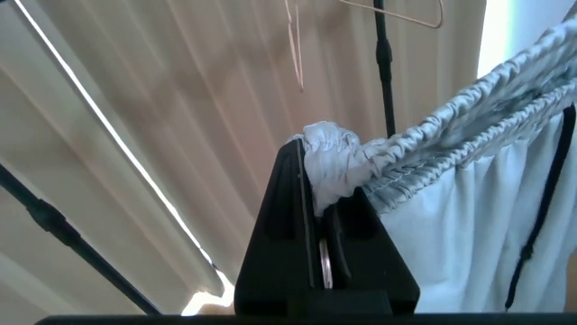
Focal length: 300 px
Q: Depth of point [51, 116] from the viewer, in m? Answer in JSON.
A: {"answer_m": 0.675}
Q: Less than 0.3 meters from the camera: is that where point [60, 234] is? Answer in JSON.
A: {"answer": false}
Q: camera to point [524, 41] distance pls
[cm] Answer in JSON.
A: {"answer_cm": 106.7}
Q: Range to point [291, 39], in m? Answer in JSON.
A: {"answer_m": 0.826}
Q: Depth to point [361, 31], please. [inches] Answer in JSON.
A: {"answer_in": 36.2}
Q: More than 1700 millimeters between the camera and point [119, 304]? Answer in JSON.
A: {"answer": false}
